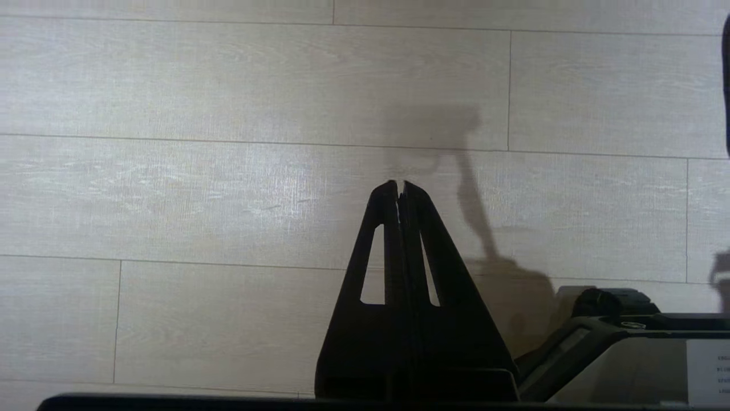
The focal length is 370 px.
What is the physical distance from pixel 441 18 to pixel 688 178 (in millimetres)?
465

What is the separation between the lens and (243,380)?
0.579m

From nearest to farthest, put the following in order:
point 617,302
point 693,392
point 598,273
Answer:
1. point 693,392
2. point 617,302
3. point 598,273

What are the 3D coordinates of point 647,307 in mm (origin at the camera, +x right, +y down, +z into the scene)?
(344, 122, 449)

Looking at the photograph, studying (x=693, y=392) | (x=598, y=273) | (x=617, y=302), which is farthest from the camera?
(x=598, y=273)

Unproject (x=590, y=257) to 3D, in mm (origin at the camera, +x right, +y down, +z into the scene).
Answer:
(351, 77, 578)

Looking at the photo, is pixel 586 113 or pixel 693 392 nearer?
pixel 693 392

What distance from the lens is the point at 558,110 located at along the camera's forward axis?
0.586 m

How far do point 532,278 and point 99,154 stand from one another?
721mm

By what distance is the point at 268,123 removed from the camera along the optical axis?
0.594m

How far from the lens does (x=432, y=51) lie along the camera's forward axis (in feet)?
1.945

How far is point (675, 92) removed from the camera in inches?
22.92

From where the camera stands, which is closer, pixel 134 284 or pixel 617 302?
pixel 617 302

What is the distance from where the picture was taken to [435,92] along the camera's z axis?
23.26 inches

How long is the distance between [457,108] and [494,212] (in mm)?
174

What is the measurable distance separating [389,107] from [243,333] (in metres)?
0.426

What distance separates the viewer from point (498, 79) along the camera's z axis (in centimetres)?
58.9

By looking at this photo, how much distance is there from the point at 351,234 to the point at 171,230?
0.943 ft

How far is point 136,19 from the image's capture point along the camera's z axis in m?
0.603

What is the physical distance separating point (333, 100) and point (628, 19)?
0.489m

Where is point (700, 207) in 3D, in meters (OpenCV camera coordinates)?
(0.523, -0.002, 0.576)

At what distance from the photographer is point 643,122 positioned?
0.583 meters
